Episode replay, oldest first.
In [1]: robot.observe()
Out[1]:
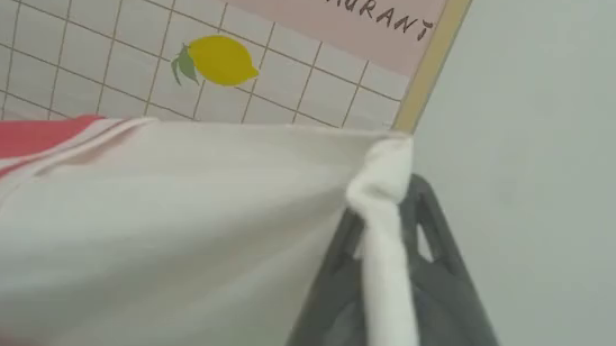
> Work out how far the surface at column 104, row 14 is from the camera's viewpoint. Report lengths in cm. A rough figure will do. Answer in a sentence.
The surface at column 104, row 14 is at a depth of 57cm.
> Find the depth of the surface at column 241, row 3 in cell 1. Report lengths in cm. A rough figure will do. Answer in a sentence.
The distance from the camera to the surface at column 241, row 3 in cell 1 comes out to 55cm.
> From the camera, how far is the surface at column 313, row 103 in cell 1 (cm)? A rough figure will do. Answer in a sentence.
Measured from the camera, the surface at column 313, row 103 in cell 1 is 58cm away.
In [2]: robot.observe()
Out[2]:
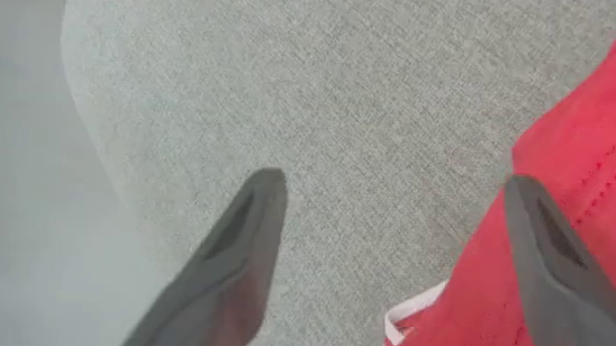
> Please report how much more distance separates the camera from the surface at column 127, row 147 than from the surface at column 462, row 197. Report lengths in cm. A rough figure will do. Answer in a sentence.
The front-to-back separation from the surface at column 462, row 197 back to the surface at column 127, row 147 is 13cm.
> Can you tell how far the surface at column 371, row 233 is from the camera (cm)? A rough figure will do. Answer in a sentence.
The depth at the surface at column 371, row 233 is 19cm.
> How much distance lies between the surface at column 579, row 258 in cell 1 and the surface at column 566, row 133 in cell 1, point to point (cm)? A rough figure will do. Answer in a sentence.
The distance separating the surface at column 579, row 258 in cell 1 and the surface at column 566, row 133 in cell 1 is roughly 20cm.
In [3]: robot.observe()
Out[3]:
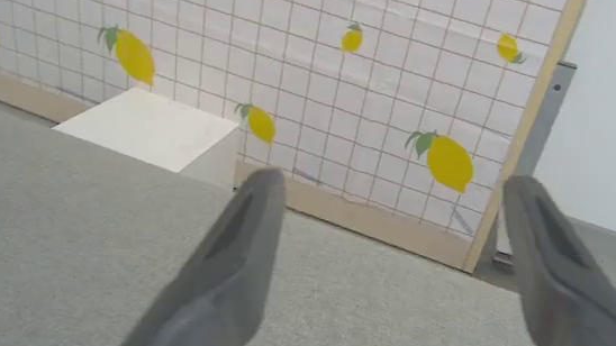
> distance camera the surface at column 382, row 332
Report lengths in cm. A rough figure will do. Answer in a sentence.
Measured from the camera, the surface at column 382, row 332 is 36cm away.
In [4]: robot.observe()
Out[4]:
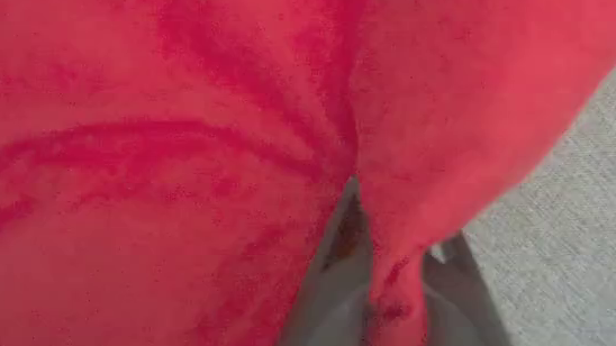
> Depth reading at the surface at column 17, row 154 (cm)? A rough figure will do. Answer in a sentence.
Looking through the camera, the surface at column 17, row 154 is about 14cm away.
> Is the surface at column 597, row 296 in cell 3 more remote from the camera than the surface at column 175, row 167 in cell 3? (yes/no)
no
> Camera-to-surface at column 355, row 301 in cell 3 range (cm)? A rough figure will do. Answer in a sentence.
The distance from the camera to the surface at column 355, row 301 in cell 3 is 38cm.
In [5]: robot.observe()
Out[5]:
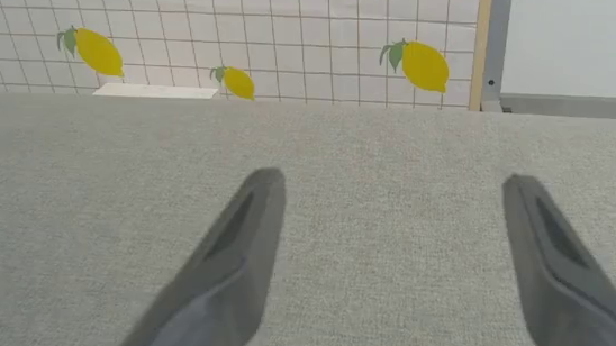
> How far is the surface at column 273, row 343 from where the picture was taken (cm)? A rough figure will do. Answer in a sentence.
The distance from the camera to the surface at column 273, row 343 is 25cm.
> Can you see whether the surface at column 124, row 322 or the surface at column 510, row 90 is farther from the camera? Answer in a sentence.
Measured from the camera, the farther of the surface at column 124, row 322 and the surface at column 510, row 90 is the surface at column 510, row 90.
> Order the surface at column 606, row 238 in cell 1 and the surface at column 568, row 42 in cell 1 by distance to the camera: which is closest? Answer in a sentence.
Of the surface at column 606, row 238 in cell 1 and the surface at column 568, row 42 in cell 1, the lower depth value goes to the surface at column 568, row 42 in cell 1.
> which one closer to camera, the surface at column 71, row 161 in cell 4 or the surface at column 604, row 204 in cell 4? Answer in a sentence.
The nearer to the camera, of the surface at column 71, row 161 in cell 4 and the surface at column 604, row 204 in cell 4, is the surface at column 71, row 161 in cell 4.
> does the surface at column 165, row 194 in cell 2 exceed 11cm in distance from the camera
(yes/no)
yes
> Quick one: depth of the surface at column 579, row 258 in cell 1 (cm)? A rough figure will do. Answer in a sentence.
In camera coordinates, the surface at column 579, row 258 in cell 1 has a depth of 77cm.
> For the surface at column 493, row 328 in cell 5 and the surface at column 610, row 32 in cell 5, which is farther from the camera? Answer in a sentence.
When the surface at column 493, row 328 in cell 5 and the surface at column 610, row 32 in cell 5 are compared by camera distance, the farther is the surface at column 610, row 32 in cell 5.
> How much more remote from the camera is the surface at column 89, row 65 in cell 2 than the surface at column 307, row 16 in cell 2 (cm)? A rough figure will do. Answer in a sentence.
The depth gap between the surface at column 307, row 16 in cell 2 and the farther surface at column 89, row 65 in cell 2 is 11cm.
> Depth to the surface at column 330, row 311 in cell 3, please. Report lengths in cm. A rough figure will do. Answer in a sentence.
The surface at column 330, row 311 in cell 3 lies at roughly 37cm from the camera.
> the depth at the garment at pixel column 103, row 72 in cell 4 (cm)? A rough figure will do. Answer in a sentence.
The camera sees the garment at pixel column 103, row 72 in cell 4 at a depth of 14cm.
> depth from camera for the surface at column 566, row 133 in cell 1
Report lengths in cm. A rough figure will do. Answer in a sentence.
From the lens, the surface at column 566, row 133 in cell 1 is about 69cm away.
